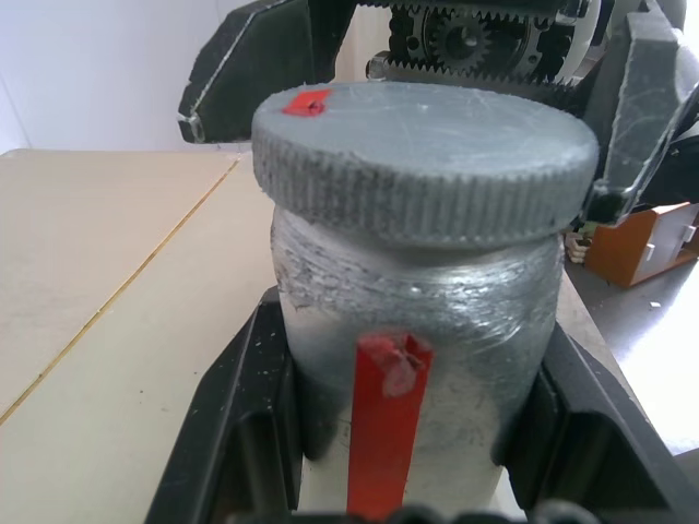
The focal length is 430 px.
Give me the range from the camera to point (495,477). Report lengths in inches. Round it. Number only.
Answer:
3
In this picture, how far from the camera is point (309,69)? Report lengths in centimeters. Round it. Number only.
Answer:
9
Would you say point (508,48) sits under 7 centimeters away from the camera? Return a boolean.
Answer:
false
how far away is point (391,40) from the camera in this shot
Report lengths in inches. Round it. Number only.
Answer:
5
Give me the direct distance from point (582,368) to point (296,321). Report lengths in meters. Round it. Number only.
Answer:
0.04
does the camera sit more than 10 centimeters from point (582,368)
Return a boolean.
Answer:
false
